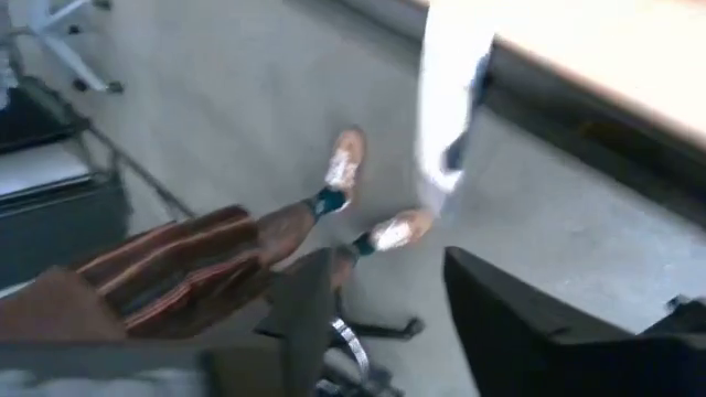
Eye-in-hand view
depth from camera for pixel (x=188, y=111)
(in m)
1.471 meters
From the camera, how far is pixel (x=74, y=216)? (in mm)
2252 millimeters
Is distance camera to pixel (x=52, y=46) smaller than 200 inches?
Yep
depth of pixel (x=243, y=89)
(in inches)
43.7 inches
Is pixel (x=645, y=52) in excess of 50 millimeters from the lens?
Yep
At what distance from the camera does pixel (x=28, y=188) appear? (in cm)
211.5 centimeters
